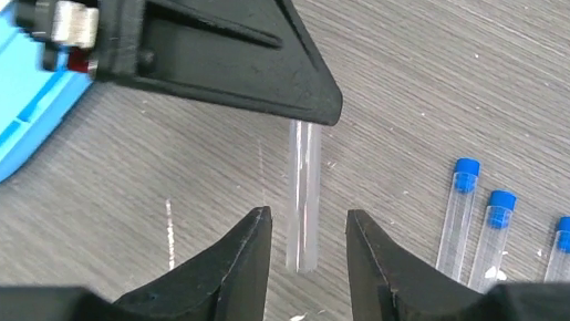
If the blue tray @ [18, 101] stays put, does the gripper need to shift left to align with it? Return JSON.
Answer: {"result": true}
Would the fingertips end up beyond the blue tray @ [18, 101] if the gripper moved forward exactly 30 centimetres? Return JSON.
Answer: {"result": true}
